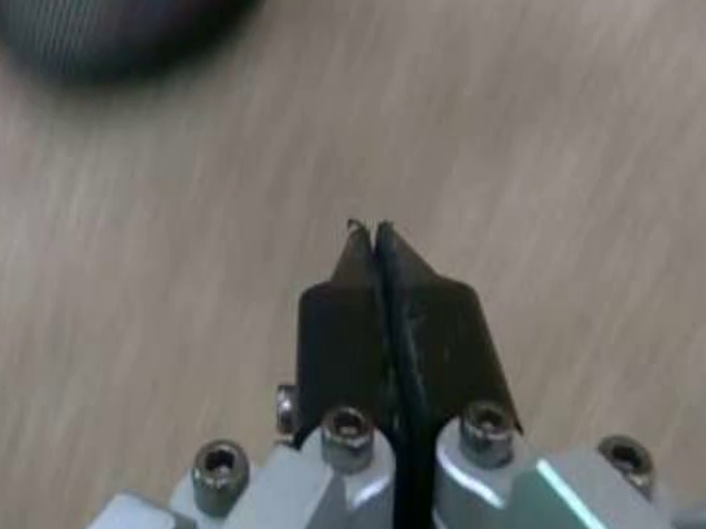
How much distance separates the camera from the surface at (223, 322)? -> It's 8.5 inches away.
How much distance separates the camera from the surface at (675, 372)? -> It's 8.2 inches away.
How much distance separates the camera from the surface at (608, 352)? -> It's 8.4 inches away.
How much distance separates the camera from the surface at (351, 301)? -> It's 4.7 inches away.
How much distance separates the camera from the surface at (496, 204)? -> It's 9.9 inches away.
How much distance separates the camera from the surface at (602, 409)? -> It's 7.9 inches away.
